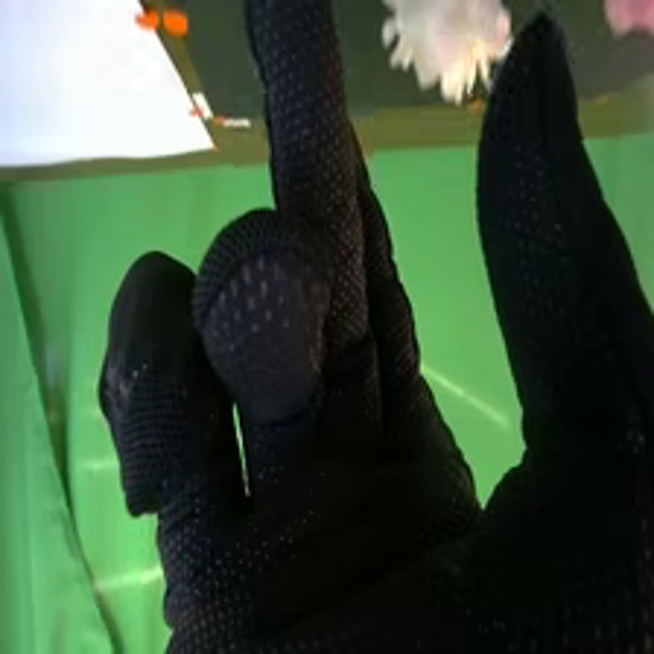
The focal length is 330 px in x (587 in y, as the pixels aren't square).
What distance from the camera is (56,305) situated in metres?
0.707

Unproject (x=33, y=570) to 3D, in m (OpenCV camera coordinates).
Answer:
(-0.658, 0.308, 0.726)

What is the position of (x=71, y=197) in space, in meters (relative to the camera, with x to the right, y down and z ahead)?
(-0.553, -0.153, 0.699)

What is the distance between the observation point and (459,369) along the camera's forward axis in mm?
785

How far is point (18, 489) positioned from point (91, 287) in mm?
287

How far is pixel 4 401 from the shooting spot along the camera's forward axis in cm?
69.3

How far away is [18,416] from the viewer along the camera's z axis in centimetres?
69.9

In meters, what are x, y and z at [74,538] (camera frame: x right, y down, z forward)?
(-0.576, 0.272, 0.736)

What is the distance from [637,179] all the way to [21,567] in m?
1.447

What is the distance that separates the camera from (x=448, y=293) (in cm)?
79.2

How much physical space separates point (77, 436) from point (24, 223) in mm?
273

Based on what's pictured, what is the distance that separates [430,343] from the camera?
0.783m

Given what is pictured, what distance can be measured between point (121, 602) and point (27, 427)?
0.978 feet

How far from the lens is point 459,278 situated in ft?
2.572

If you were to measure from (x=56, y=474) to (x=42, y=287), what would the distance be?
23.1cm

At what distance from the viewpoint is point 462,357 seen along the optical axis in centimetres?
78.7

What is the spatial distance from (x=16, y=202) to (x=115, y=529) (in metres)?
0.442

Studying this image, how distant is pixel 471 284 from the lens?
0.796 m
